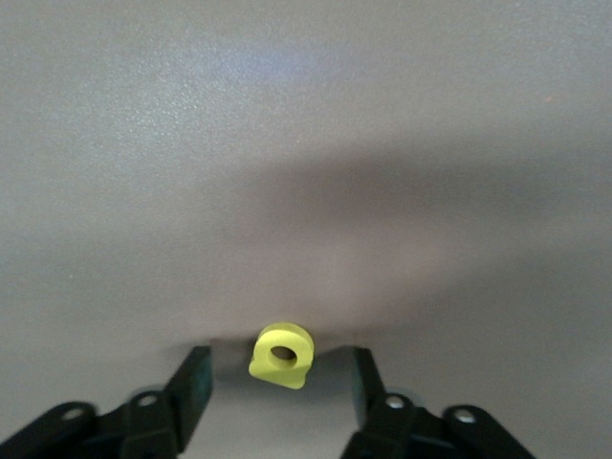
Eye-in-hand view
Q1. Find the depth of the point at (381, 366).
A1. Approximately 157 millimeters

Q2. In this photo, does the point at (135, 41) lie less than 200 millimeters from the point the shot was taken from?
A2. Yes

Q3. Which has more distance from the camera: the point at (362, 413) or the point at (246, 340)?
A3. The point at (246, 340)

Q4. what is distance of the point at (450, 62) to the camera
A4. Approximately 130 millimeters

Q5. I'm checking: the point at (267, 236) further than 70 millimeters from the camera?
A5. Yes

